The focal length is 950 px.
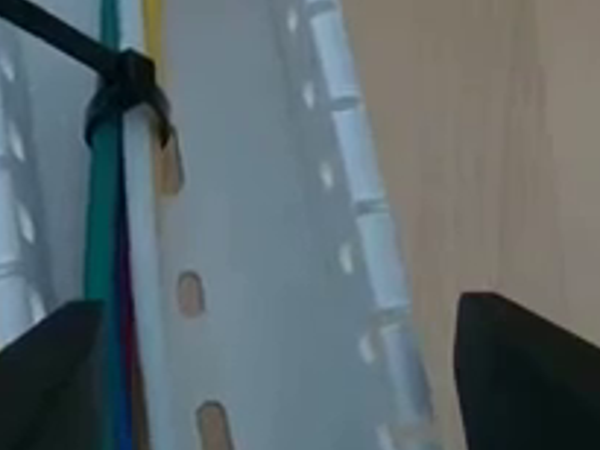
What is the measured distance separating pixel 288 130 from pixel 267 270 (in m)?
0.026

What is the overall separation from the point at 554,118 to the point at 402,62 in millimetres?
29

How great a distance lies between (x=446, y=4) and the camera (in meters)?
0.180

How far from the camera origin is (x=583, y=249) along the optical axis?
0.170 meters

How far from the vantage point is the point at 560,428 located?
0.083m

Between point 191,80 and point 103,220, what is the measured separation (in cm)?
3.2

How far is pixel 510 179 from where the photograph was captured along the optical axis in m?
0.173

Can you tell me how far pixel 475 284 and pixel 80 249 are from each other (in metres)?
0.067

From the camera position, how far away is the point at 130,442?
14.6 cm

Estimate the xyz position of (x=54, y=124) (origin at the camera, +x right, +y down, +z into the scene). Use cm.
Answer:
(-4.4, -1.8, 16.6)

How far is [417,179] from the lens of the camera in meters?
0.171

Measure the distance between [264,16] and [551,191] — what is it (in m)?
0.060

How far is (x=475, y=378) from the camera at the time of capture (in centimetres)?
9.8

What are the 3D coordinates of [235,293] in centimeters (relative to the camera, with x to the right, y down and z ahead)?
(-1.1, 1.1, 15.9)

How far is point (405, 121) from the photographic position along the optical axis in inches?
6.83

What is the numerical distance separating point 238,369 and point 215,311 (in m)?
0.010

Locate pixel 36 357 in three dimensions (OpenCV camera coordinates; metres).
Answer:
(-0.024, 0.012, 0.084)

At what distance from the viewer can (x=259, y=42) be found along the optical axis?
0.173 m
